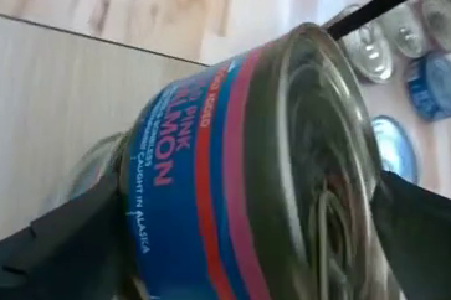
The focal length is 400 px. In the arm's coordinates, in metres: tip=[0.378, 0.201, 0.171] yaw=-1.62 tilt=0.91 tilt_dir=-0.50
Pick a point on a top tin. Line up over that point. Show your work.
Top tin: pixel (246, 196)
Spot straight below the gripper: (250, 195)
Gap right in the picture: about -0.019 m
Gap up in the picture: about -0.009 m
Picture right, in the arm's axes = (cos(yaw), sin(yaw)) = (cos(-1.62), sin(-1.62)) = (-0.049, -0.999)
Picture up, in the arm's axes = (-sin(yaw), cos(yaw)) = (0.999, -0.049)
Move = gap right * picture right + gap up * picture up = -0.019 * (-0.049, -0.999) + (-0.009) * (0.999, -0.049) = (-0.008, 0.019) m
New position = tip + move = (0.378, 0.201) + (-0.008, 0.019) = (0.370, 0.220) m
Distance to move = sqrt((-0.008)^2 + 0.019^2) = 0.021 m
Lined up to begin with (within 0.02 m)? 0.021 >= 0.02, so no
